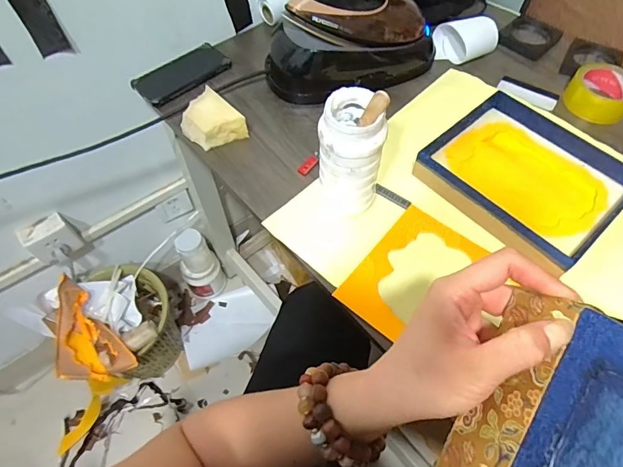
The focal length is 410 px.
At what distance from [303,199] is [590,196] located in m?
0.402

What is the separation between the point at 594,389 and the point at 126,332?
0.918 meters

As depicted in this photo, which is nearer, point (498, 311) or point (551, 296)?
point (551, 296)

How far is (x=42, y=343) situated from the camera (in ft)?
3.662

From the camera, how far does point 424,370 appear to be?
23.8cm

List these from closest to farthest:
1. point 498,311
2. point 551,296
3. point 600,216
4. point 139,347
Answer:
point 551,296
point 498,311
point 600,216
point 139,347

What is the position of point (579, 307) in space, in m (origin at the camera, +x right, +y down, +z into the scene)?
(0.147, 0.040, 0.227)

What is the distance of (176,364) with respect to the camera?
3.850 feet

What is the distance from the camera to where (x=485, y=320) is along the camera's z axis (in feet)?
0.900

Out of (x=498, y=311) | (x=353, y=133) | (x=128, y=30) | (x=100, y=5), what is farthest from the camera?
(x=128, y=30)

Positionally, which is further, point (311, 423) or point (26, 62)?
point (26, 62)

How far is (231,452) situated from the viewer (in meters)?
0.331

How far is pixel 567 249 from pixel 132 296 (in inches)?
33.89

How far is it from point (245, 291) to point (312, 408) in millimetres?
980

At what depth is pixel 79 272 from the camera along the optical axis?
1.000 meters

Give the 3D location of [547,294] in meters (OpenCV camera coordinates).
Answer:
(0.137, 0.035, 0.240)

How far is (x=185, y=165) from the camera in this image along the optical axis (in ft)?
2.847

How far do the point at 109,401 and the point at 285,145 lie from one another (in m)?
0.895

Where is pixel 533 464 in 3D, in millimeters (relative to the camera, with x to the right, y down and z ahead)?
(121, 126, 226)

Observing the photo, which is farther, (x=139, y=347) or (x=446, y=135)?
(x=139, y=347)

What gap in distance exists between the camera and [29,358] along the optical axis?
44.41 inches

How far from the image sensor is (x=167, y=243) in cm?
111.0

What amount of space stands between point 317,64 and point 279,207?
0.257m
